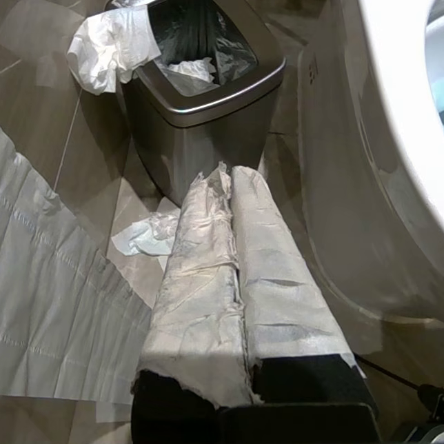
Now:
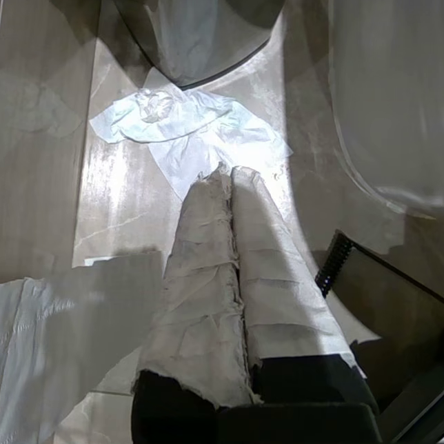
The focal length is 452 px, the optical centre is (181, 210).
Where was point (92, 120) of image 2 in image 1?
[113, 237]
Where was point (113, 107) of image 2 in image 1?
[131, 227]
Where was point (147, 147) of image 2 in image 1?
[156, 259]
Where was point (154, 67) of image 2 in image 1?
[165, 197]
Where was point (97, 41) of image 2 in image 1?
[122, 179]
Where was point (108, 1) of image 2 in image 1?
[133, 152]
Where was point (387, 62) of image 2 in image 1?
[340, 189]
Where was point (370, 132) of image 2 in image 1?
[337, 246]
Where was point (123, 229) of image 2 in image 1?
hidden
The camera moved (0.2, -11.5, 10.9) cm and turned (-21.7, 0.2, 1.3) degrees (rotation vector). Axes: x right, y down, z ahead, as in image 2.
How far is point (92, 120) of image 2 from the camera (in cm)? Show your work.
Same point in image 1: (113, 237)
Lens distortion: small
Corrected for the turn = (113, 237) rotated by (21.7, -0.2, -1.3) degrees = (107, 62)
Disparity in y = 62 - 120 = -58 px
Pixels from centre = 62 - 210 = -148 px
Depth = (focal length × move down - pixels from centre × move ahead) / disparity = (452 × (-11.5) - (-148) × 10.9) / (-58) = (-5198 - (-1613.2)) / (-58) = -3584.8 / (-58) = 61.8 cm
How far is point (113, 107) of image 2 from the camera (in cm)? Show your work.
Same point in image 1: (131, 227)
Lens distortion: small
Corrected for the turn = (131, 227) rotated by (21.7, -0.2, -1.3) degrees = (125, 51)
Disparity in y = 51 - 107 = -56 px
Pixels from centre = 51 - 210 = -159 px
Depth = (focal length × move down - pixels from centre × move ahead) / disparity = (452 × (-11.5) - (-159) × 10.9) / (-56) = (-5198 - (-1733.1)) / (-56) = -3464.9 / (-56) = 61.9 cm
